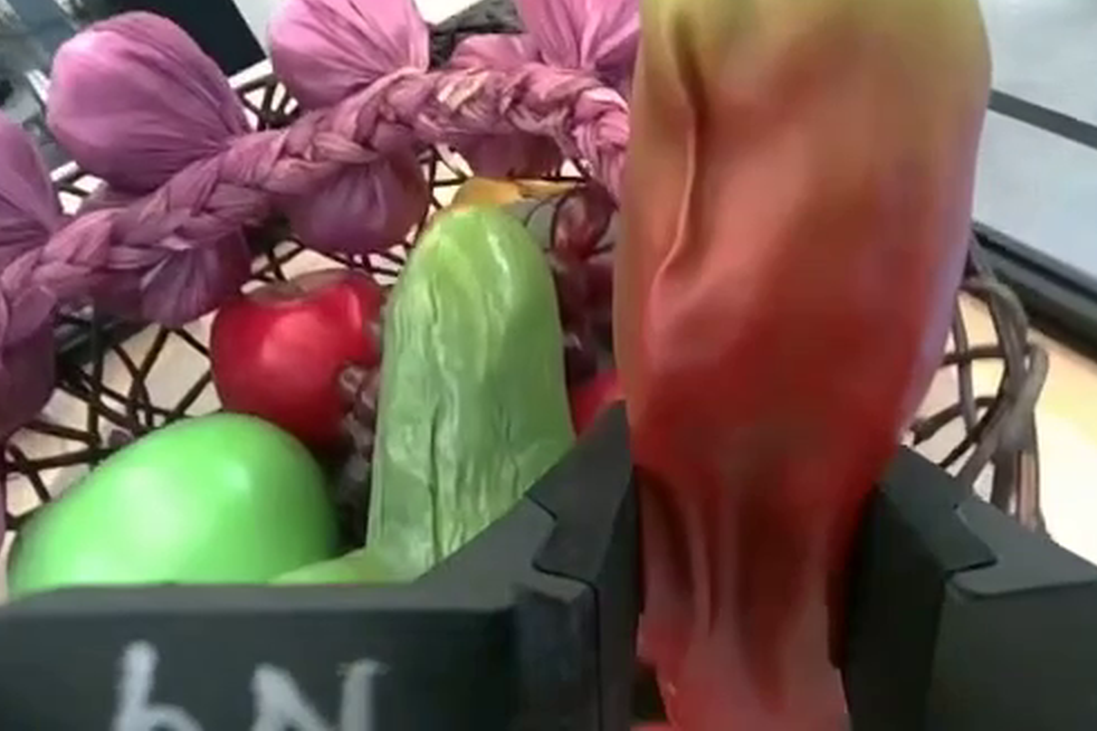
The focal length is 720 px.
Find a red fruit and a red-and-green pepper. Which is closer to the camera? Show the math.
Red fruit: pixel (293, 352), depth ~ 22.7 cm
Red-and-green pepper: pixel (794, 220), depth ~ 7.0 cm
Compare the depths: 7.0 < 22.7
Answer: red-and-green pepper
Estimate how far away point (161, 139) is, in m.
0.196
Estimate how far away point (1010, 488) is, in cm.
13.0
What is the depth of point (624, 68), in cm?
21.0
